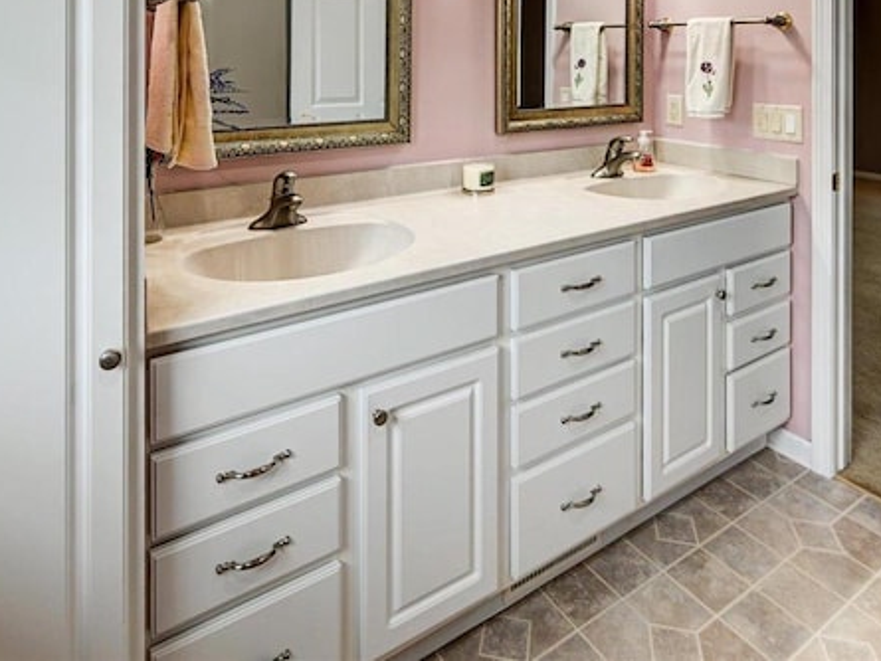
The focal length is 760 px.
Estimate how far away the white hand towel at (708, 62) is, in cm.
242.2
